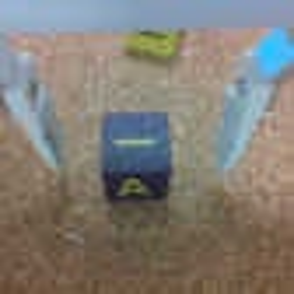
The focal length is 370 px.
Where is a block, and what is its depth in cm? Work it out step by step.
Location: (134, 145)
Opposite edges: (136, 113), (136, 197)
Size in pixels = 197 − 113 = 84 px
Physical size ≈ 4.5 cm
Distance from the camera = focal length × physical size ÷ size in pixels = 370 × 4.5 ÷ 84 = 19.8 cm
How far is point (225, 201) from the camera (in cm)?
20.9
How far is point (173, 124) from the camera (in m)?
0.233
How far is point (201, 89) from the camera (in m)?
0.247
